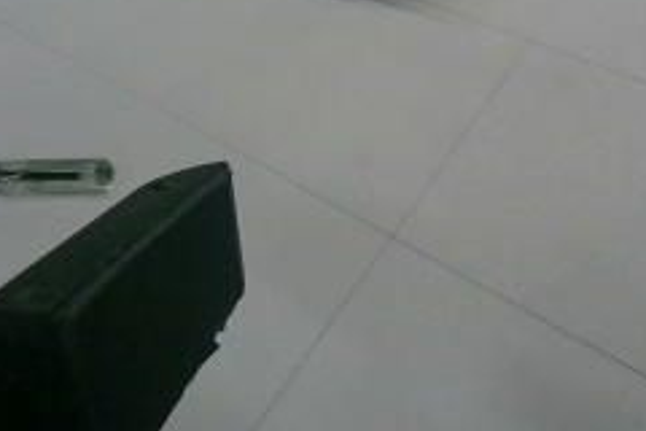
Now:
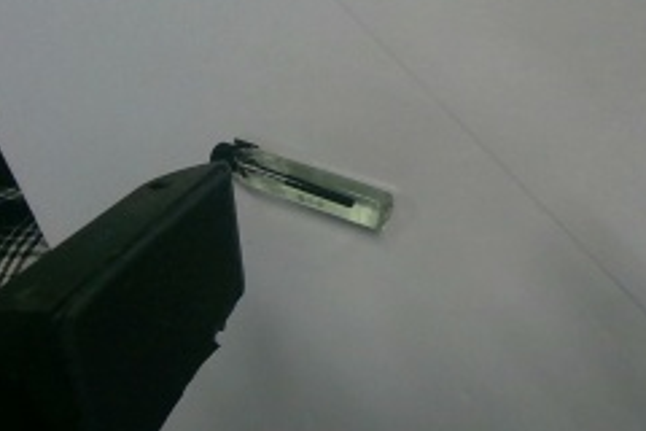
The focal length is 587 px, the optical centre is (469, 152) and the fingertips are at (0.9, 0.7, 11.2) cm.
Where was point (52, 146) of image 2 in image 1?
out of view
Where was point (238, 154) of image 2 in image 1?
out of view
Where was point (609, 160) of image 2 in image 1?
[267, 103]
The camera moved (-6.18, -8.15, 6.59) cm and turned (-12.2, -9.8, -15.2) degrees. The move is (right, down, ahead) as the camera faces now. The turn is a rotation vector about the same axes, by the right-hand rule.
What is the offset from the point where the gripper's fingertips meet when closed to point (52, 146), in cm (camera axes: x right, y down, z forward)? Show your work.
In image 1: out of view, so can't triangulate
Depth: about 17.6 cm
Right of the camera = (x - centre x) * depth / focal length = (52 - 469) * 17.6 / 587 = -12.5 cm
Down from the camera = (y - centre y) * depth / focal length = (146 - 152) * 17.6 / 587 = -0.2 cm
Offset = (right, down, depth) - fingertips = (-12.5, -0.2, 17.6) - (0.9, 0.7, 11.2) = (-13.4, -0.9, 6.4) cm
Between the fingers? no
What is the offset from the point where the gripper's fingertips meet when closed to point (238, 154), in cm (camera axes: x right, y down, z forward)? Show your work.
In image 1: out of view, so can't triangulate
Depth: about 15.9 cm
Right of the camera = (x - centre x) * depth / focal length = (238 - 469) * 15.9 / 587 = -6.3 cm
Down from the camera = (y - centre y) * depth / focal length = (154 - 152) * 15.9 / 587 = 0.1 cm
Offset = (right, down, depth) - fingertips = (-6.3, 0.1, 15.9) - (0.9, 0.7, 11.2) = (-7.2, -0.6, 4.7) cm
Between the fingers? no
